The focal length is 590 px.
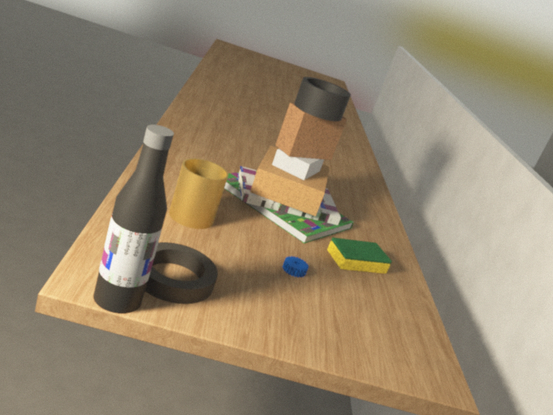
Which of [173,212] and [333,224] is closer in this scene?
[173,212]

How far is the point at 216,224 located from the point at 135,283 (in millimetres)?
314

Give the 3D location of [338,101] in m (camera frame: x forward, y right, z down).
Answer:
(1.043, 0.109, -0.186)

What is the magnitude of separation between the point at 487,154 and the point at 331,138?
456 millimetres

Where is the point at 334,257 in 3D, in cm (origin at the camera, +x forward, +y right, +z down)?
(102.8, 10.0, 8.6)

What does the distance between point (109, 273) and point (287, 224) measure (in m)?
0.431

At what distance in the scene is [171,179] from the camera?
3.652 feet

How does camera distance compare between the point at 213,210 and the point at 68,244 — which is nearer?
the point at 213,210

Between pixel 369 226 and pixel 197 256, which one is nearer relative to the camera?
pixel 197 256

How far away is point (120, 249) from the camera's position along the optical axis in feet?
2.247

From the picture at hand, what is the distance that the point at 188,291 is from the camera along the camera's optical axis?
77.3 centimetres

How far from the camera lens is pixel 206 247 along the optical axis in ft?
3.052

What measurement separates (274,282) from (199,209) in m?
0.173

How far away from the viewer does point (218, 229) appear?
99.7 cm

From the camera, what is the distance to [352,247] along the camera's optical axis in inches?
40.75

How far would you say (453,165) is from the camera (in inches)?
60.76

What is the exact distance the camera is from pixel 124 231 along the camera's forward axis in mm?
675
